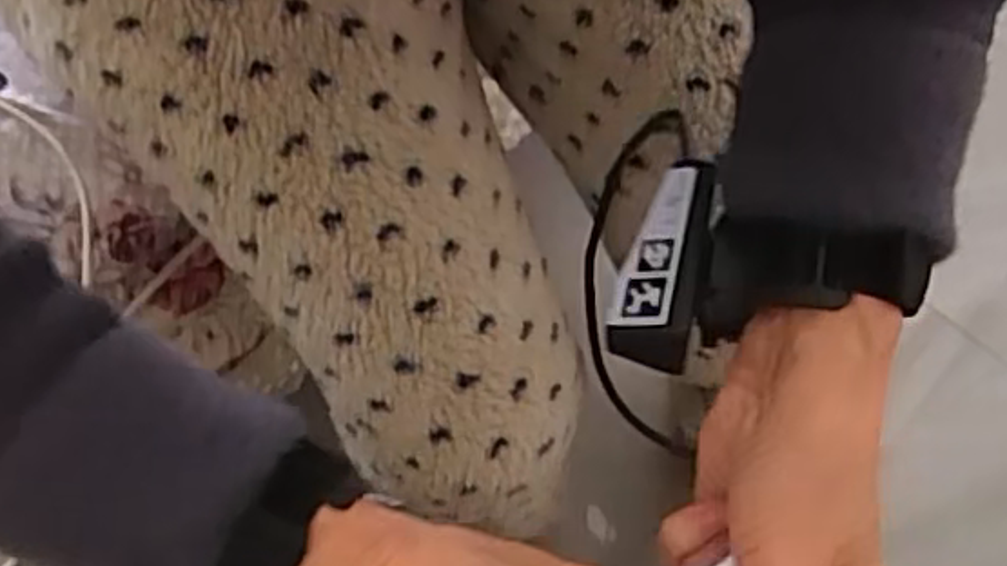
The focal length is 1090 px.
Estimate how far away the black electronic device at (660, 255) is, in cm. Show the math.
Edge pixels: (688, 160), (639, 365)
Physical size ≈ 7.3 cm
Apparent size = √((688 − 639)² + (365 − 160)²) = 211 px
Distance = focal length × physical size / apparent size = 1090 × 7.3 / 211 = 37.7 cm
